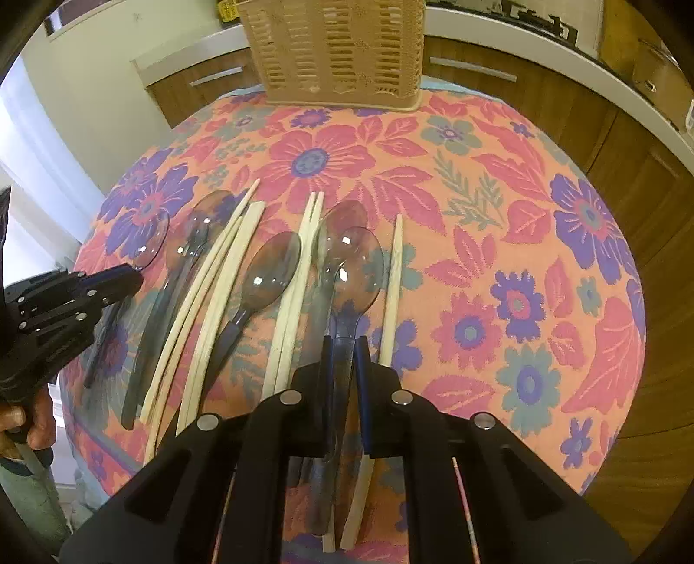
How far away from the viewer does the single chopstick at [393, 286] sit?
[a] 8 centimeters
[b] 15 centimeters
b
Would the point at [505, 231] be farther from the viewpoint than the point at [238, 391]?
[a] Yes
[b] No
a
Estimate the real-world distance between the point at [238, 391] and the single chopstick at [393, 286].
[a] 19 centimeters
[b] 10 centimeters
b
